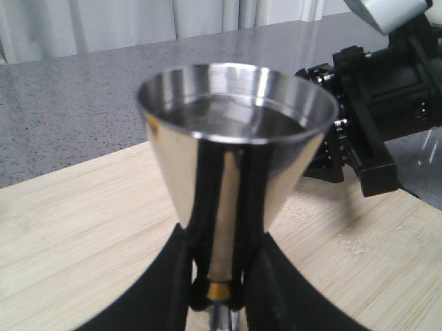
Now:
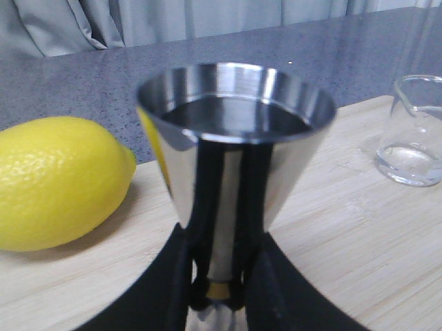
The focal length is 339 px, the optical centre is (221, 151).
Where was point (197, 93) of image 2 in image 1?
moved
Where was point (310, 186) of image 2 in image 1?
[161, 198]
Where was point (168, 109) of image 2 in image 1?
moved
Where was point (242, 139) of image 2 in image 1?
moved
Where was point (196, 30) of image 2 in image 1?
[88, 45]
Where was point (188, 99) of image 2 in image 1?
moved
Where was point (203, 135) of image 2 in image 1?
moved
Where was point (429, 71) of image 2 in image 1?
hidden
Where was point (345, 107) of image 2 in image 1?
hidden
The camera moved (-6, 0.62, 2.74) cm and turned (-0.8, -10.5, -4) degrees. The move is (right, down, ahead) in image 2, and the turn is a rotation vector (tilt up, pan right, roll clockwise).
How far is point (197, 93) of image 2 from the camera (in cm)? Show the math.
Same point in image 1: it moved, so can't triangulate
Estimated depth ≈ 10.0 cm
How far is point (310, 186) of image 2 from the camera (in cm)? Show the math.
Same point in image 1: (161, 198)
Lens distortion: small
Corrected for the turn = (161, 198) rotated by (0.8, 10.5, 4) degrees = (221, 190)
Shift in x = 221 - 310 = -89 px
Pixels from centre = 221 - 221 = 0 px
Depth = (focal length · move right - pixels from centre · move ahead) / shift = (339 · (-6) - 0 · 2.74) / (-89) = (-2034 - 0) / (-89) = -2034 / (-89) = 22.9 cm
